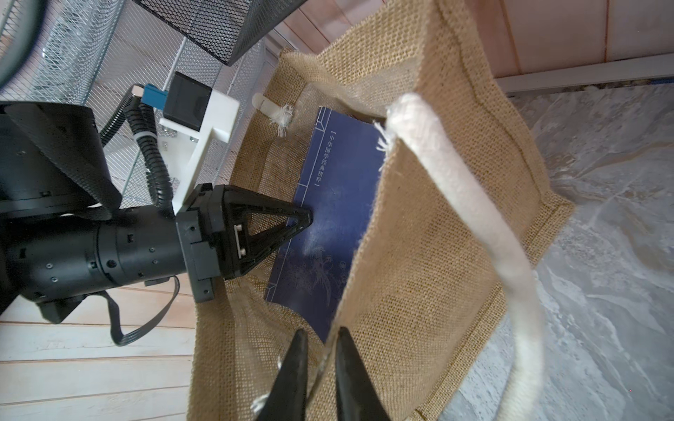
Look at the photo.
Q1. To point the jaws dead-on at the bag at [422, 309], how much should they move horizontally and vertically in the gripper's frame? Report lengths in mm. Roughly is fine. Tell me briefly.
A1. Go 66 mm to the right and 42 mm down.

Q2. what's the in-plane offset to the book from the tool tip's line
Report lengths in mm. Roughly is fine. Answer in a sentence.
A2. The sideways and vertical offset from the gripper's axis to the book is 8 mm to the right and 12 mm up.

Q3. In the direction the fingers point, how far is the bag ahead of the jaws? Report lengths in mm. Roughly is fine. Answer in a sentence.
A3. In the pointing direction, the distance still to close between the jaws and the bag is 53 mm.

